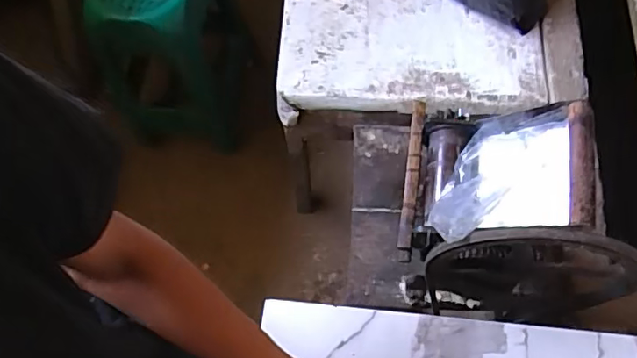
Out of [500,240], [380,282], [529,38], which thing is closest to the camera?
[500,240]

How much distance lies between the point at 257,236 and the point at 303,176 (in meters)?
0.23

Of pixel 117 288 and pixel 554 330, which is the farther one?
pixel 554 330

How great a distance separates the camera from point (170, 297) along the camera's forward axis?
45.1 centimetres

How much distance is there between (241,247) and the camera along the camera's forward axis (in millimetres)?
1555

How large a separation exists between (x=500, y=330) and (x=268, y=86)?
1.17m

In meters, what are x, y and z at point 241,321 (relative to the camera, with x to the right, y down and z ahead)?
(-0.067, 0.125, 0.470)

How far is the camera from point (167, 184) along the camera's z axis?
156.6cm

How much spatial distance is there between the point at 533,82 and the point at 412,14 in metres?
0.29

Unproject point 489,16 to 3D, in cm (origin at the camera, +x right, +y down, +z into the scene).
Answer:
(35.5, -33.4, 114.8)

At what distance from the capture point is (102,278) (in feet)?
1.44

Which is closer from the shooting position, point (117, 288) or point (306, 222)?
point (117, 288)

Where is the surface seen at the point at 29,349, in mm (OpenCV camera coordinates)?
(-145, 86, 276)

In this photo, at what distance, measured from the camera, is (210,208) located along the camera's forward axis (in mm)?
1579

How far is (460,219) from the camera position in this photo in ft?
2.03

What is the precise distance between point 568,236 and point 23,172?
49.5 cm

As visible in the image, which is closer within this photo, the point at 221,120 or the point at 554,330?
the point at 554,330

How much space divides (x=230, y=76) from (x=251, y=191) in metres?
0.34

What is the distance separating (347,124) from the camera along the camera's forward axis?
1.16 m

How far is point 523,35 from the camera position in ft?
3.75

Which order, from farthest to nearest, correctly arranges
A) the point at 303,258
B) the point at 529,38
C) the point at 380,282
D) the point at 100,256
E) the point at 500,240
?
the point at 303,258 > the point at 529,38 > the point at 380,282 > the point at 500,240 > the point at 100,256

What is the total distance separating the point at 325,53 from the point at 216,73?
1.848ft

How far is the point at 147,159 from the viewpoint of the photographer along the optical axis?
157.5 cm
